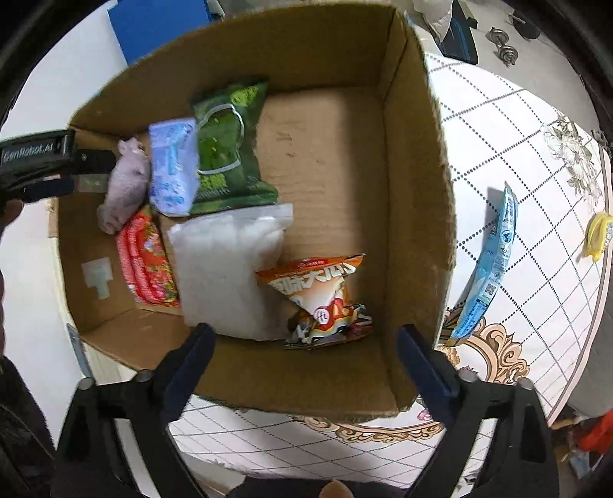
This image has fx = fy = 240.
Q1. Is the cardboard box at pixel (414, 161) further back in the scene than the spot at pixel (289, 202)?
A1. No

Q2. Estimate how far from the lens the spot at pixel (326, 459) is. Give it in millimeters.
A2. 267 mm

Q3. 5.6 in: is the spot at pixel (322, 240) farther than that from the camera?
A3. Yes

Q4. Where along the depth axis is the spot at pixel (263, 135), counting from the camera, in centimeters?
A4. 20.1 cm

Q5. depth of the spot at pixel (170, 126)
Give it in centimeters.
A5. 17.1 cm

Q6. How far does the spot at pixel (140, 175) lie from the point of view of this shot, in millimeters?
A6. 202 mm

